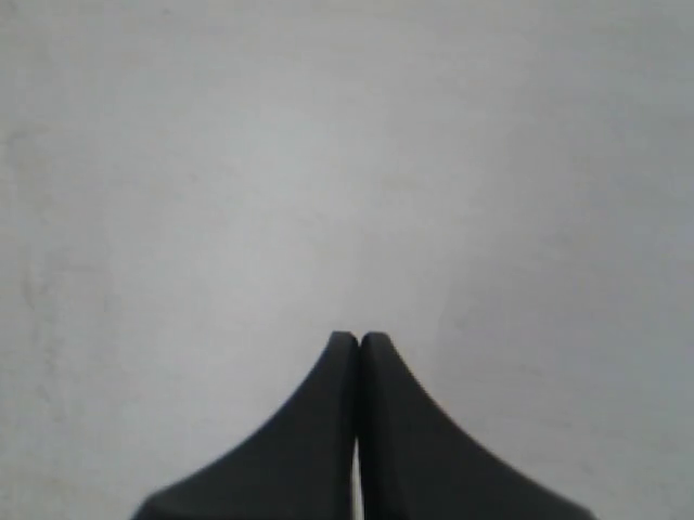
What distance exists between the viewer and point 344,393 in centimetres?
8.9

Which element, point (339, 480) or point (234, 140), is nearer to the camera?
point (339, 480)

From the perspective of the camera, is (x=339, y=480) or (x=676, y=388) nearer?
(x=339, y=480)

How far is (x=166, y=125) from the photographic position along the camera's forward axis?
232mm

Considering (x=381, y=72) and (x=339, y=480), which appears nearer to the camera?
(x=339, y=480)

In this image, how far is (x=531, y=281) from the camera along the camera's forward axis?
0.22 metres

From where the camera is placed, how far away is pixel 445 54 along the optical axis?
22.2 centimetres

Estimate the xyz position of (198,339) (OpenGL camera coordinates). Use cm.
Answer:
(-6.3, -4.4, -23.2)

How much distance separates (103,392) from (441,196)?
0.17m

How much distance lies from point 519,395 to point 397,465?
170 millimetres

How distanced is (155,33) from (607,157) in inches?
7.71

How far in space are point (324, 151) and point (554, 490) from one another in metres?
0.17

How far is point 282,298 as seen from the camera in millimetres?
229

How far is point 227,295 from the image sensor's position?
231 millimetres

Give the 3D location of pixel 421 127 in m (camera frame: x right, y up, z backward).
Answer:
(0.031, 0.046, -0.223)

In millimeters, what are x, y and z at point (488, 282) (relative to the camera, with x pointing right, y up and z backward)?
(59, -18, -221)

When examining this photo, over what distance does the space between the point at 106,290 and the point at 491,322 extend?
0.17m

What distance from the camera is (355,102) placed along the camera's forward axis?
0.738 ft

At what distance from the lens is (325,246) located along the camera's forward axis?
22.7 cm

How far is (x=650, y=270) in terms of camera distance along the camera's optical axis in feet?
0.71

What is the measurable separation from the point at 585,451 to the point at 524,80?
0.499ft
